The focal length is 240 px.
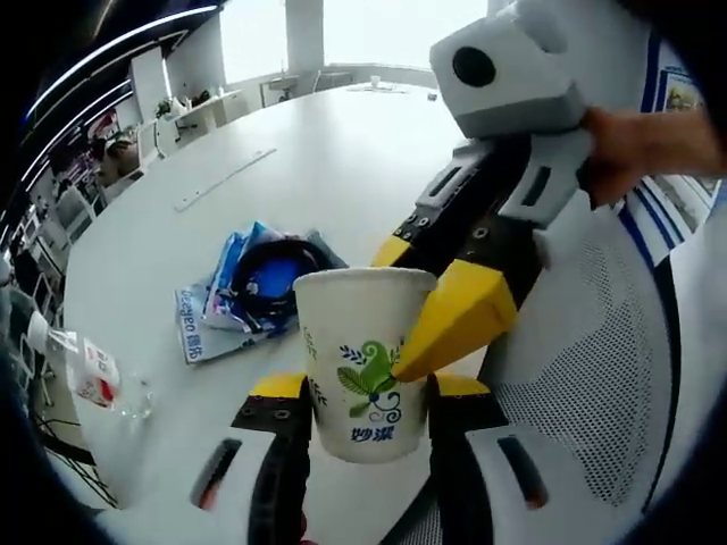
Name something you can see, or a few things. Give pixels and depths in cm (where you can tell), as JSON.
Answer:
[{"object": "mesh chair", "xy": [591, 375]}, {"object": "white table", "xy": [375, 148], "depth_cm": 50.9}]

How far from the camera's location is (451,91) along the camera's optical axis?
97 millimetres

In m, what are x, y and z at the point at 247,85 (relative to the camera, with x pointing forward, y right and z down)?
(2.583, -1.986, -2.964)

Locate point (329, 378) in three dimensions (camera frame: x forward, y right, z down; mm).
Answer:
(84, -16, 41)

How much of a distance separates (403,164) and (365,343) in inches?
17.88

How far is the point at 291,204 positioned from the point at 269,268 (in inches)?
5.90

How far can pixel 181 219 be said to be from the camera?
1.144 ft

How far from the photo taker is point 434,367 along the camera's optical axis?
7.7 cm

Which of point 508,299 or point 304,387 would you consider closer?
point 508,299

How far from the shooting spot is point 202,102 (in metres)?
2.057

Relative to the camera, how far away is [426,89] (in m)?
1.405

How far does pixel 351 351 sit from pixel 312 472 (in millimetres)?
157

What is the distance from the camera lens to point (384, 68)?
73.39 inches

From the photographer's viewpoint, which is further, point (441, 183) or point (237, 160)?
point (237, 160)

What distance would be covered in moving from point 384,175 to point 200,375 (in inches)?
16.60

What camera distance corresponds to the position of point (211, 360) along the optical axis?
19.7cm

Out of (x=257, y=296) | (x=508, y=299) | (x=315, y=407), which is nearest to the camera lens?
(x=508, y=299)

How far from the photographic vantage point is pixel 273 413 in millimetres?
73
